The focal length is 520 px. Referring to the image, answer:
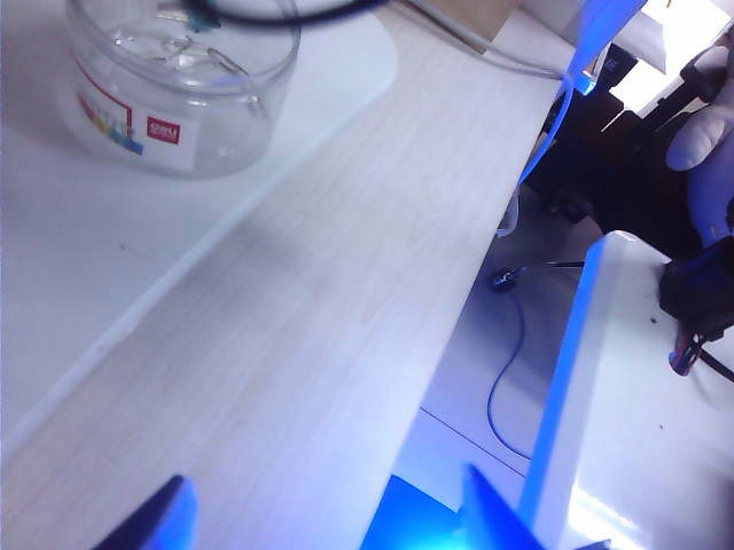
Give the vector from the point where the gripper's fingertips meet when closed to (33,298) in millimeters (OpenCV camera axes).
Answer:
(-129, -29, 117)

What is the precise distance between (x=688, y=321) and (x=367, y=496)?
11.77 inches

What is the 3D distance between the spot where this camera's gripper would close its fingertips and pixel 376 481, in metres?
0.210

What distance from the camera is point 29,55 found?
25.9cm

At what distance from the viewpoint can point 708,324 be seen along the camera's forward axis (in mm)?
404

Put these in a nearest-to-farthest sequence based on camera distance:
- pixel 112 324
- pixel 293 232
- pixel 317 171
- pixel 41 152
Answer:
1. pixel 112 324
2. pixel 41 152
3. pixel 293 232
4. pixel 317 171

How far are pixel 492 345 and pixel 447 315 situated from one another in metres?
1.056

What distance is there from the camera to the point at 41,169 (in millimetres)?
236

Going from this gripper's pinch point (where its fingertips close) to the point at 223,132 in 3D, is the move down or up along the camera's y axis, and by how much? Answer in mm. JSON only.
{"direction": "up", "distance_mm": 105}

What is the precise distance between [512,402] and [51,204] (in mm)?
1242

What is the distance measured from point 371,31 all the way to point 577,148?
1272mm

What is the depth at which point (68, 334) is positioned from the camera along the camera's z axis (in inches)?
8.29

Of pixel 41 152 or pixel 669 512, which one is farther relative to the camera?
pixel 669 512

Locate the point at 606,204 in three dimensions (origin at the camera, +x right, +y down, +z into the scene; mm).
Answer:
(590, -186, 1345)

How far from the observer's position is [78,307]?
0.710ft

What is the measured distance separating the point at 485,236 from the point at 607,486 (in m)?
0.193

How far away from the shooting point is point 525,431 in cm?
129.7

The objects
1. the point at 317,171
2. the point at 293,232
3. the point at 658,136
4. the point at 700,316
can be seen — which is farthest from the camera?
the point at 658,136

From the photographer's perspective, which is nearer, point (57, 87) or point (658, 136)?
point (57, 87)

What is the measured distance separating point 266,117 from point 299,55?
0.098 meters

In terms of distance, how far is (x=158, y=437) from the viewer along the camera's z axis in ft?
0.852

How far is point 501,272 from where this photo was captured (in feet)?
4.775

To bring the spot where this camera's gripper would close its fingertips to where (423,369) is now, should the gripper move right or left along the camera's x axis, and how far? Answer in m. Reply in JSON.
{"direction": "right", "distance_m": 0.040}

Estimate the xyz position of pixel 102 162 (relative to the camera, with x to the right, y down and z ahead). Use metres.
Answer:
(-0.130, -0.055, 0.249)

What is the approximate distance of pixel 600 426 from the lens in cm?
35.9

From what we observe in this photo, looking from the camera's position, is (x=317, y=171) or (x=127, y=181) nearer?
(x=127, y=181)

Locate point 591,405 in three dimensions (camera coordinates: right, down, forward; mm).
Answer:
(151, 91, 368)
